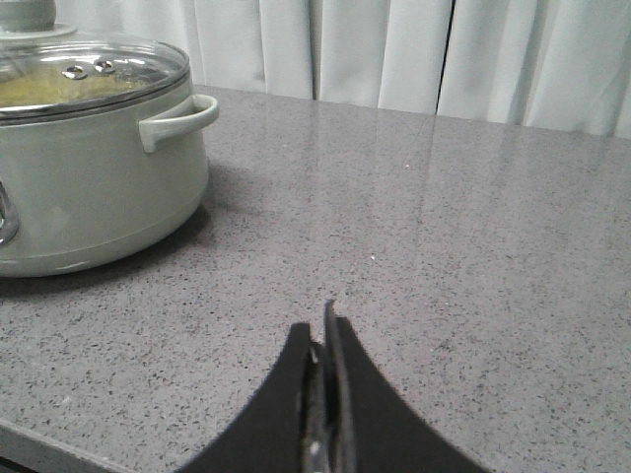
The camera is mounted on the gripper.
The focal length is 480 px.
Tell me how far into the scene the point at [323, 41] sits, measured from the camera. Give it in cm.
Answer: 75.6 centimeters
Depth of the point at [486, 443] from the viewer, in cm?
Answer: 27.1 centimeters
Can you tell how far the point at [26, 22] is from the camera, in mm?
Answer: 364 millimeters
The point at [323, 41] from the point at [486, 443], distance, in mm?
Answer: 637 millimeters
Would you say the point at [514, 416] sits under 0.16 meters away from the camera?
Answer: no
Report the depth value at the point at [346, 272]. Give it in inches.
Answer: 15.8 inches
